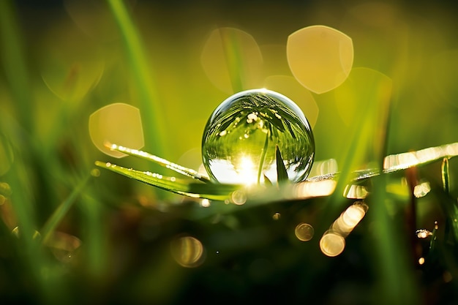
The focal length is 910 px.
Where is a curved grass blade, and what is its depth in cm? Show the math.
Pixel: (175, 183)
Endpoints: (95, 164), (230, 194)
Span in the image = sqrt((230 - 95)^2 + (194 - 164)^2) = 138 px
Actual span: about 1.0 cm
Depth = focal length * actual span / span in the image = 910 * 1.0 / 138 = 6.6 cm
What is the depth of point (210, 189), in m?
0.066
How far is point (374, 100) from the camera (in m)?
0.070
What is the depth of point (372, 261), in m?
0.062
